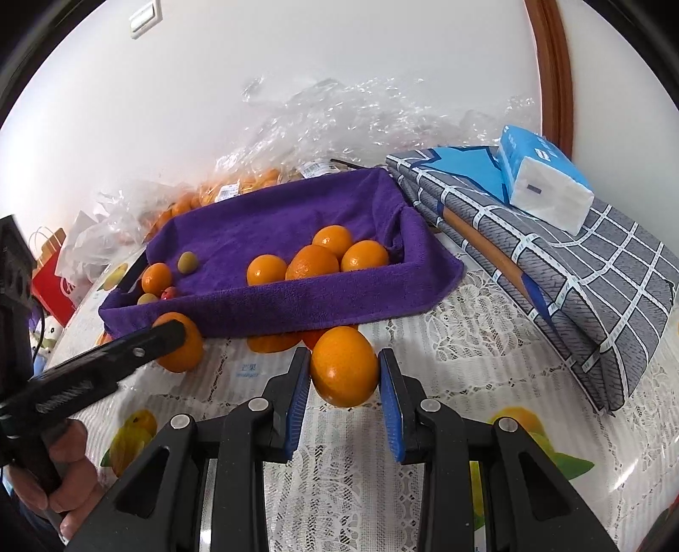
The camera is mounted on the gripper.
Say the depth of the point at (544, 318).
5.2 inches.
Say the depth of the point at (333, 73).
13.7 inches.
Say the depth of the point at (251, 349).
7.0 inches.
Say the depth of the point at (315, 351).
4.5 inches.
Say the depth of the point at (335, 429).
5.0 inches.
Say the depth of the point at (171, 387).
6.3 inches.
